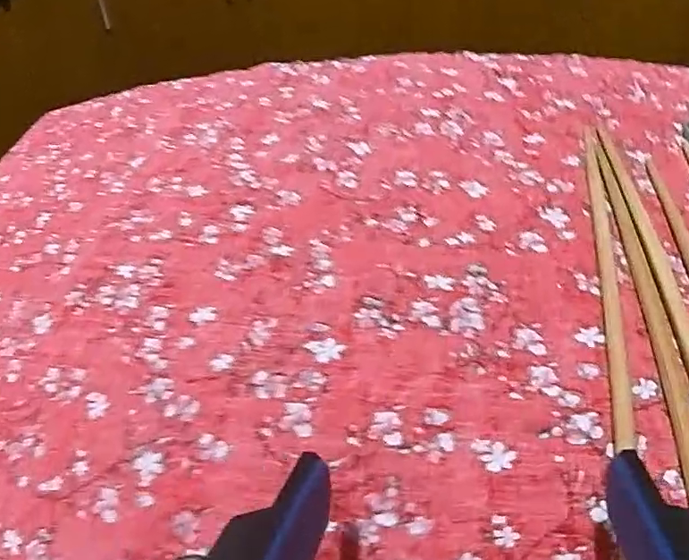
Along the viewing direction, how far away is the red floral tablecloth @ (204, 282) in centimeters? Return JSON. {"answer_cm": 22.6}
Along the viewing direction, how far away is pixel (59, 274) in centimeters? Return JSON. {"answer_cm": 25.4}
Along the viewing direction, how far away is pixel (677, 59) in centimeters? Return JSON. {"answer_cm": 116.3}
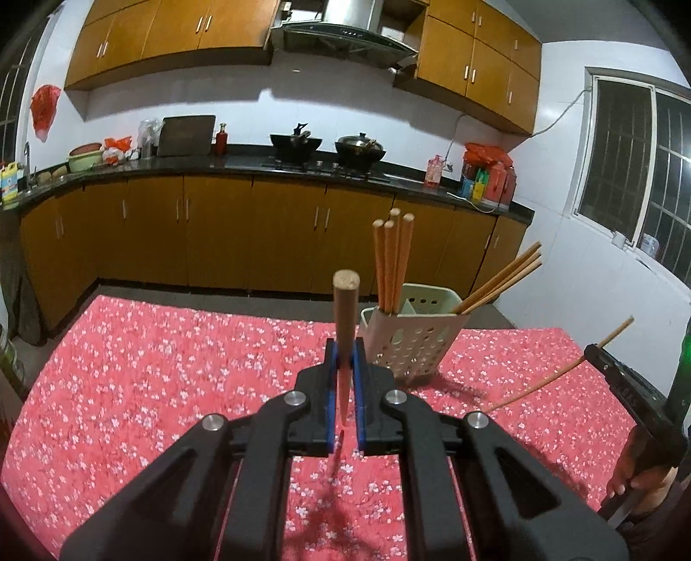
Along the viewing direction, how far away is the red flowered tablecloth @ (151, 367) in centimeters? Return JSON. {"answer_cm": 28.8}
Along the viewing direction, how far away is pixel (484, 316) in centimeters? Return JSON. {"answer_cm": 181.9}
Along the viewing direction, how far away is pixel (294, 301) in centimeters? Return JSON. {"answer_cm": 159.2}
